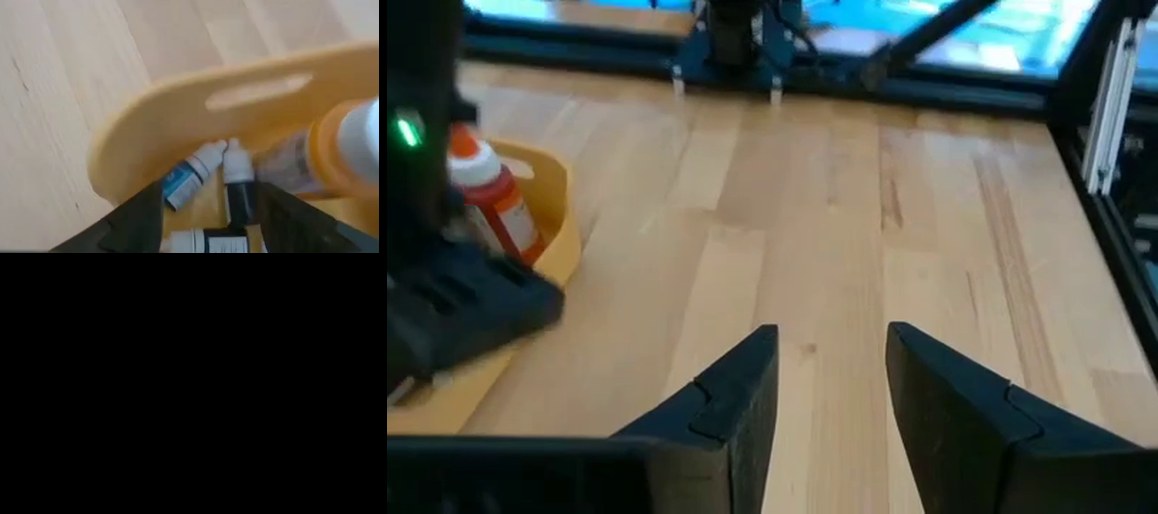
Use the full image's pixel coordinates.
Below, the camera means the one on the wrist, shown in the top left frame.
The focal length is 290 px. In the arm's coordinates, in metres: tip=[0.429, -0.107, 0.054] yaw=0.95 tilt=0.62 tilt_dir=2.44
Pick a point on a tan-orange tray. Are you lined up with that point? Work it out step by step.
Tan-orange tray: pixel (167, 109)
Spot straight below the gripper: (196, 209)
Gap right in the image ≈ -0.017 m
Gap up in the image ≈ 0.033 m
Image right, in the arm's axes = (cos(yaw), sin(yaw)) = (cos(0.95), sin(0.95)) = (0.582, 0.813)
Image up, in the arm's axes = (-sin(yaw), cos(yaw)) = (-0.813, 0.582)
Move = gap right * image right + gap up * image up = -0.017 * (0.582, 0.813) + 0.033 * (-0.813, 0.582) = (-0.037, 0.005) m
Goal = tip + move = (0.429, -0.107) + (-0.037, 0.005) = (0.392, -0.102) m
Length of the move = sqrt((-0.037)^2 + 0.005^2) = 0.037 m
Lined up (within 0.02 m)? 0.037 >= 0.02, so no
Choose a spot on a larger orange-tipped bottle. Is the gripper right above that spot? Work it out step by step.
Larger orange-tipped bottle: pixel (361, 144)
Spot straight below the gripper: (196, 209)
Gap right in the image ≈ 0.041 m
Gap up in the image ≈ 0.013 m
Image right, in the arm's axes = (cos(yaw), sin(yaw)) = (cos(0.95), sin(0.95)) = (0.582, 0.813)
Image up, in the arm's axes = (-sin(yaw), cos(yaw)) = (-0.813, 0.582)
Move = gap right * image right + gap up * image up = 0.041 * (0.582, 0.813) + 0.013 * (-0.813, 0.582) = (0.013, 0.041) m
Goal = tip + move = (0.429, -0.107) + (0.013, 0.041) = (0.442, -0.066) m
Length of the move = sqrt(0.013^2 + 0.041^2) = 0.043 m
Lined up (within 0.02 m)? 0.043 >= 0.02, so no
